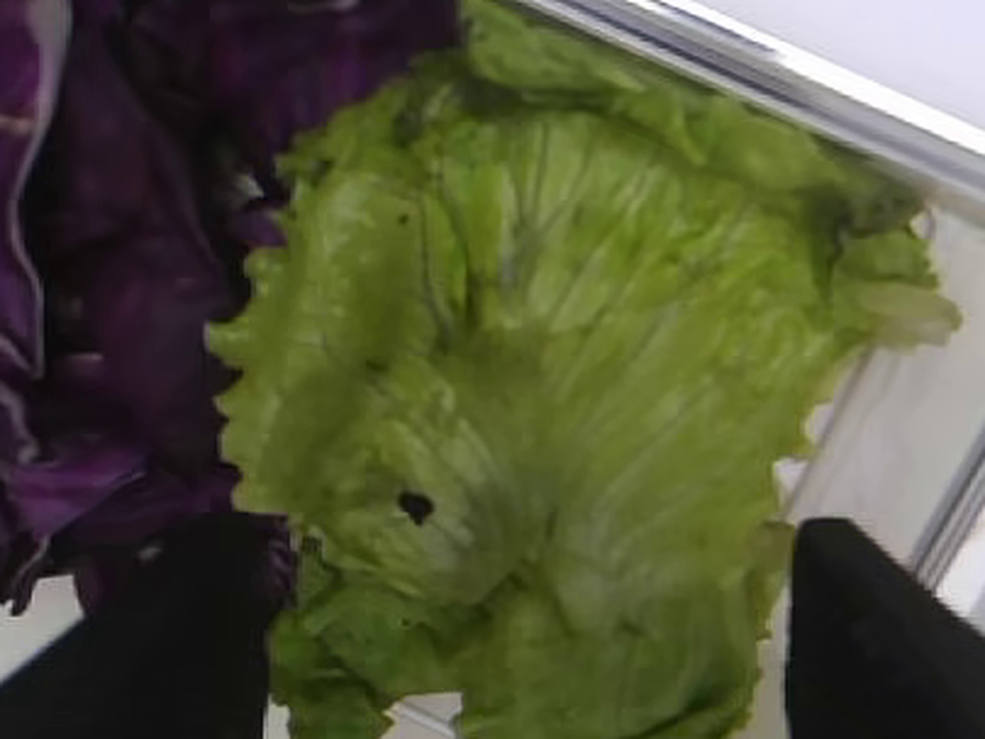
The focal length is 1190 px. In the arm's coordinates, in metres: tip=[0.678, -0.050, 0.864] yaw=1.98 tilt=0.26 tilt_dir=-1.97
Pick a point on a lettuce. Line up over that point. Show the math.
Lettuce: pixel (566, 291)
Where the gripper would land: (590, 440)
Gap right in the picture ≈ -0.004 m
Gap up in the picture ≈ 0.021 m
Picture right, in the arm's axes = (cos(yaw), sin(yaw)) = (cos(1.98), sin(1.98)) = (-0.398, 0.917)
Picture up, in the arm's axes = (-sin(yaw), cos(yaw)) = (-0.917, -0.398)
Move = gap right × picture right + gap up × picture up = -0.004 × (-0.398, 0.917) + 0.021 × (-0.917, -0.398) = (-0.018, -0.012) m
New position = tip + move = (0.678, -0.050) + (-0.018, -0.012) = (0.660, -0.062) m
Distance to move = √((-0.018)² + (-0.012)²) = 0.022 m
Lined up already (within 0.02 m)? 0.022 ≥ 0.02, so no
